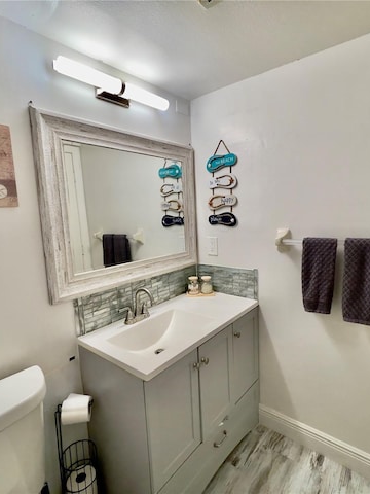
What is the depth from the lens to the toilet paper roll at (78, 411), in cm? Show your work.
Opposite edges: (59, 410), (91, 410)
Physical span parallel to the image plane ≈ 13.6 cm
Span in the image = 91 − 59 = 32 px
Focal length ≈ 260 px
Distance from the camera = focal length × physical span ÷ span in the image = 260 × 13.6 ÷ 32 = 110.5 cm
